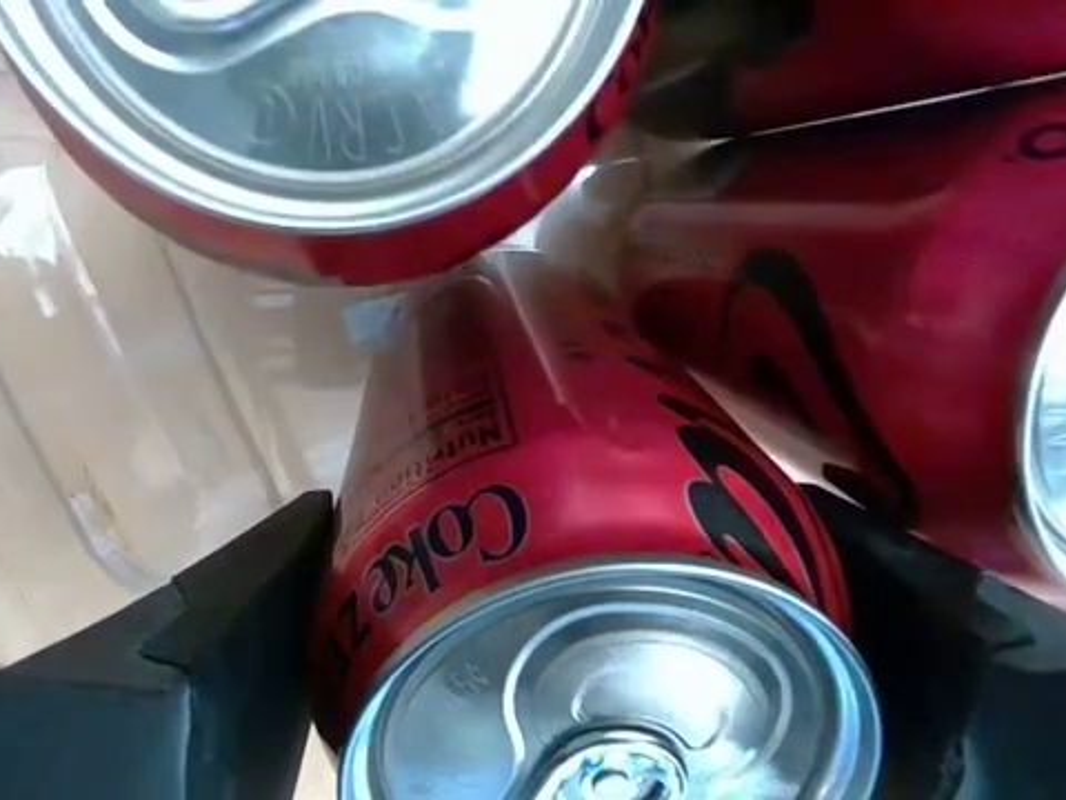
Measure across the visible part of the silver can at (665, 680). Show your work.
Actual span ≈ 4.6 cm
Edges: (380, 680), (869, 680)
Apparent span = 869 - 380 = 489 px
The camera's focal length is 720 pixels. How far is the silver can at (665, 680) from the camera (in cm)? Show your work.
Distance = focal length × actual span / apparent span = 720 × 4.6 / 489 = 6.8 cm
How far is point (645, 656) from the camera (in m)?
0.07
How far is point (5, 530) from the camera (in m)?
0.19
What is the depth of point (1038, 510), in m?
0.08
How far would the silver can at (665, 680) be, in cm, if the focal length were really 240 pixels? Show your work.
Distance = focal length × actual span / apparent span = 240 × 4.6 / 489 = 2.3 cm
